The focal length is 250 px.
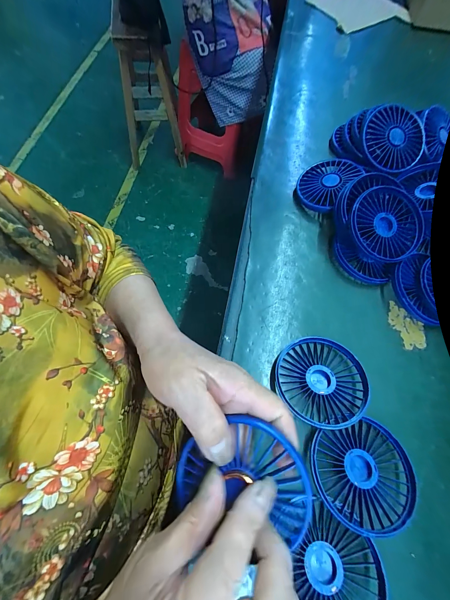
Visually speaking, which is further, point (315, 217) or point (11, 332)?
point (315, 217)

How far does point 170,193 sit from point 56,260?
116.6cm

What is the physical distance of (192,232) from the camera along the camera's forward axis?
46.17 inches

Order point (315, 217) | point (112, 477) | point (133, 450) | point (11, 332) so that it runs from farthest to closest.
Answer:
point (315, 217) → point (133, 450) → point (112, 477) → point (11, 332)

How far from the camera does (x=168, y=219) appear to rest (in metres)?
1.182

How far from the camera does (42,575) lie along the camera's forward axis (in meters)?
0.157

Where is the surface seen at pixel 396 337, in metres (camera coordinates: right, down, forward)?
(0.195, 0.043, 0.287)

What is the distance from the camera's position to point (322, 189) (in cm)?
34.1

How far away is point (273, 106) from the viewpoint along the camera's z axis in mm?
444

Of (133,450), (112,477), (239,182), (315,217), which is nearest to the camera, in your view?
(112,477)

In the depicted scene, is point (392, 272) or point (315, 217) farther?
point (315, 217)

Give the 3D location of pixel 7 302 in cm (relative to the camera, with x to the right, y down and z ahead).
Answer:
(-12.2, 0.1, 14.2)

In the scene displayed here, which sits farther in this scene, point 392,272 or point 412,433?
point 392,272

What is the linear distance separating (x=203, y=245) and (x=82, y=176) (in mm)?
679

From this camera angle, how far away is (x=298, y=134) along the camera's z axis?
1.387 feet

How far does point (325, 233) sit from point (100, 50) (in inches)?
69.55

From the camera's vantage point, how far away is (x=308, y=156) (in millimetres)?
404

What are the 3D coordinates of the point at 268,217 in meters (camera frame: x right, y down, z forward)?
(0.061, -0.116, 0.352)

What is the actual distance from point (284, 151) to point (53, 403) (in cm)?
43.9

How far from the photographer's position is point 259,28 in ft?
2.859

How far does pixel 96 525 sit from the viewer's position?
0.619 ft

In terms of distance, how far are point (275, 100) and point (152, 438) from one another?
21.85 inches

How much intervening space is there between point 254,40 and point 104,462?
1.284 meters
